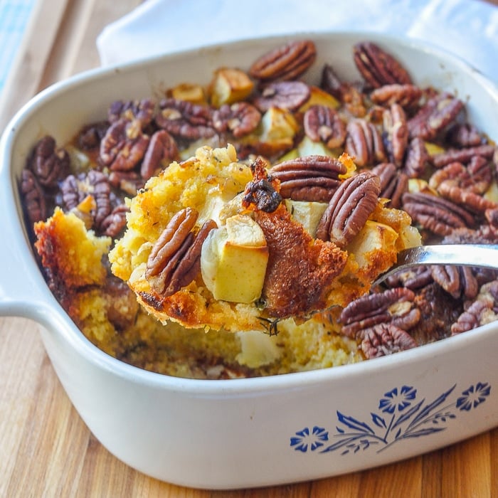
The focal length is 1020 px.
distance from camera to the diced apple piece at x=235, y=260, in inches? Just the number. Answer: 12.4
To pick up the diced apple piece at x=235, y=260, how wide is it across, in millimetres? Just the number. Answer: 21
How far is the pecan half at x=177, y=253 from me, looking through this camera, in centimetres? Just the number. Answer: 32.4
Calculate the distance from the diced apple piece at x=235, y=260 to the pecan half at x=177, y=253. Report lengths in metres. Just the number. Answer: 0.020
